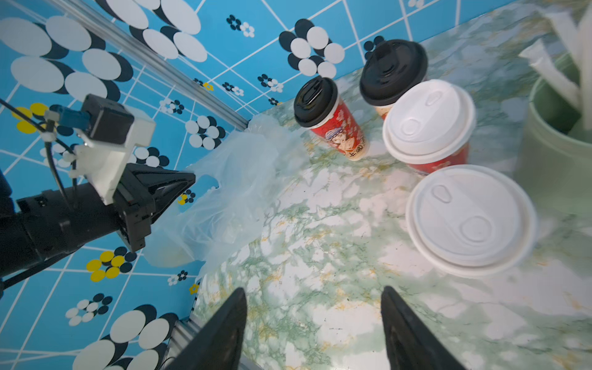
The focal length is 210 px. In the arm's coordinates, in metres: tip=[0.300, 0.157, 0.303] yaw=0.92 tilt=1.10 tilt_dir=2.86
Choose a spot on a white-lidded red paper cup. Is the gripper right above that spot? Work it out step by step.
White-lidded red paper cup: at (430, 122)
Spot straight below the gripper: (423, 305)
Gap right in the image: about 0.073 m
Gap up in the image: about 0.150 m
Image right, in the arm's axes = (cos(yaw), sin(yaw)) = (cos(0.92), sin(0.92)) = (0.606, 0.796)
Image up, in the arm's axes = (-sin(yaw), cos(yaw)) = (-0.796, 0.606)
Move = gap right * image right + gap up * image up = 0.073 * (0.606, 0.796) + 0.150 * (-0.796, 0.606) = (-0.075, 0.149) m
Goal = tip + move = (0.300, 0.157) + (-0.075, 0.149) = (0.225, 0.306) m
Length of the move = sqrt((-0.075)^2 + 0.149^2) = 0.167 m
Lined up (within 0.02 m)? 0.167 >= 0.02, so no
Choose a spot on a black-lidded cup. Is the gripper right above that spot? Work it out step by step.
Black-lidded cup: at (395, 68)
Spot straight below the gripper: (423, 305)
Gap right in the image: about 0.058 m (measured in the arm's xy plane; from this camera angle, the point appears left of the landing spot)
Gap up in the image: about 0.240 m
Image right, in the arm's axes = (cos(yaw), sin(yaw)) = (cos(0.92), sin(0.92)) = (0.606, 0.796)
Image up, in the arm's axes = (-sin(yaw), cos(yaw)) = (-0.796, 0.606)
Move = gap right * image right + gap up * image up = 0.058 * (0.606, 0.796) + 0.240 * (-0.796, 0.606) = (-0.156, 0.192) m
Goal = tip + move = (0.300, 0.157) + (-0.156, 0.192) = (0.144, 0.349) m
Length of the move = sqrt((-0.156)^2 + 0.192^2) = 0.247 m
Lined up (within 0.02 m)? 0.247 >= 0.02, so no
